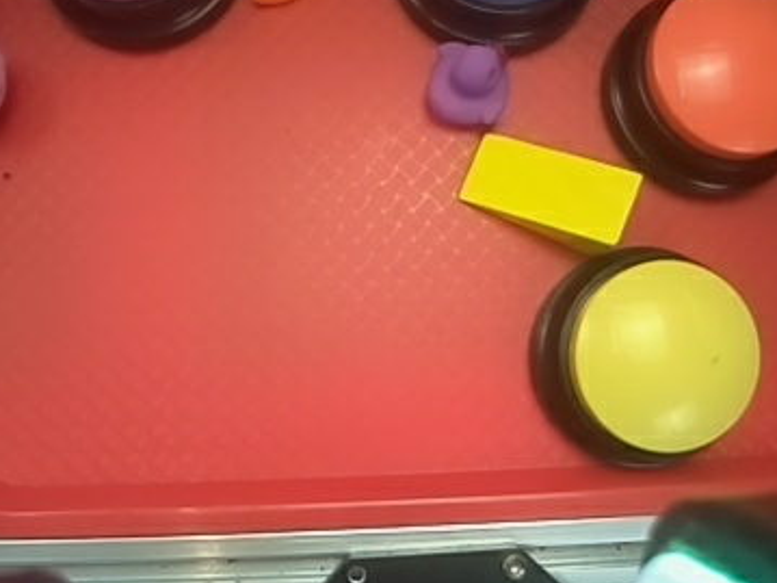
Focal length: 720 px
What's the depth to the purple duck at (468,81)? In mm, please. roughly 271 millimeters
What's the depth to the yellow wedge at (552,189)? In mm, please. roughly 277 millimeters
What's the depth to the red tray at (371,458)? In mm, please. roughly 286 millimeters
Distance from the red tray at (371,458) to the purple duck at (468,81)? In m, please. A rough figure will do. roughly 0.15 meters
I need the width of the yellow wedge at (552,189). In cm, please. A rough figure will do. roughly 3 centimeters
